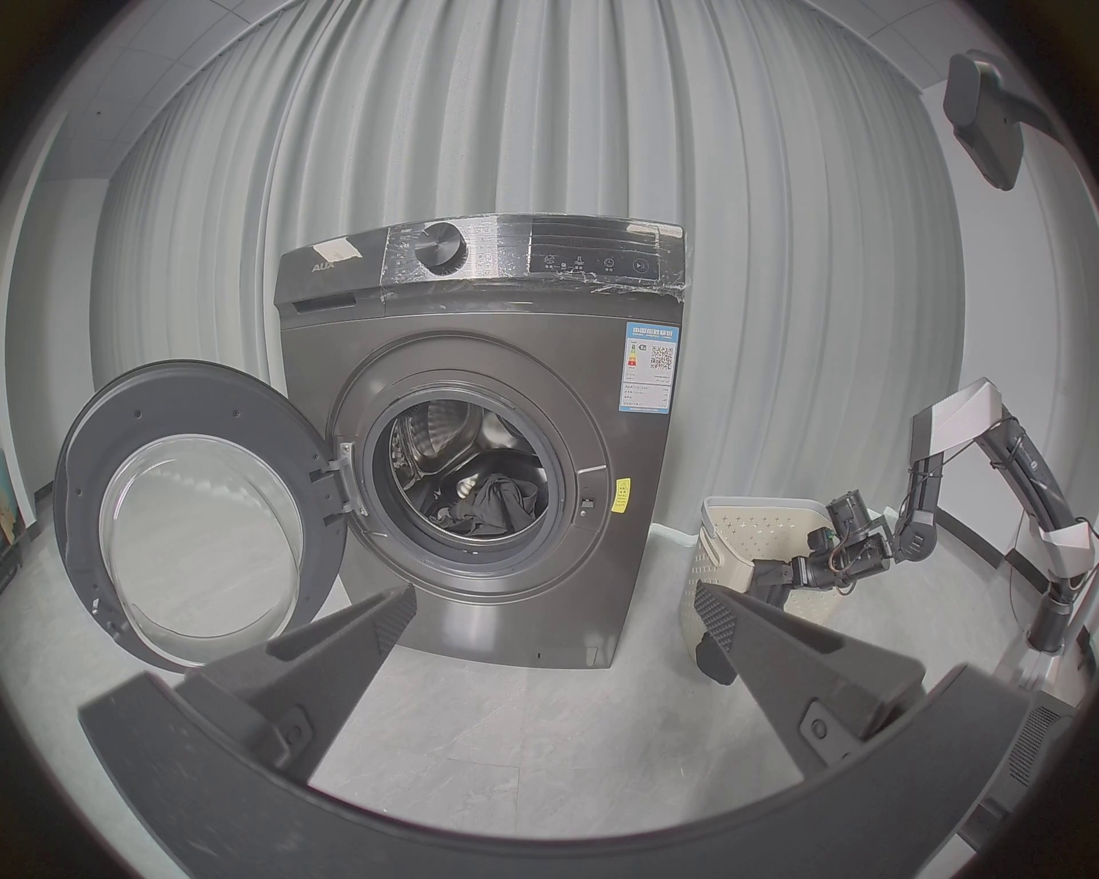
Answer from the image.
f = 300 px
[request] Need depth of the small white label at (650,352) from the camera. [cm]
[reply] 34.9 cm or so.
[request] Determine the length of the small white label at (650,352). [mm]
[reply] It measures roughly 111 mm.
